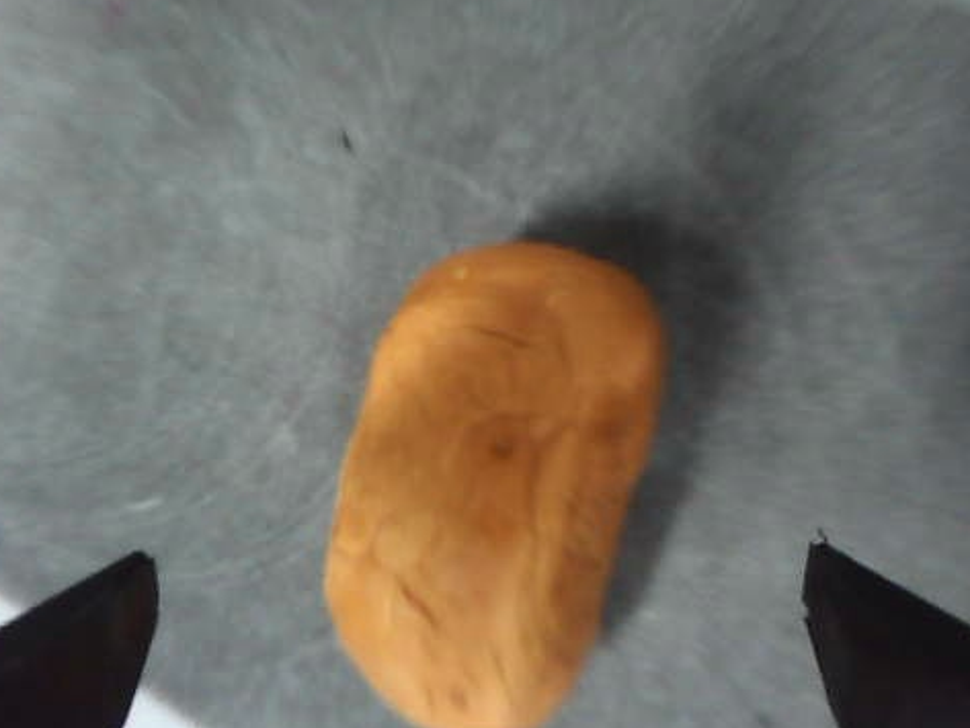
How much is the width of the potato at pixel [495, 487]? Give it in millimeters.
~49 mm
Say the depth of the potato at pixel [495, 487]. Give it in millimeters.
~145 mm
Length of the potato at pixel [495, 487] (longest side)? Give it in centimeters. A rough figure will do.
~9 cm
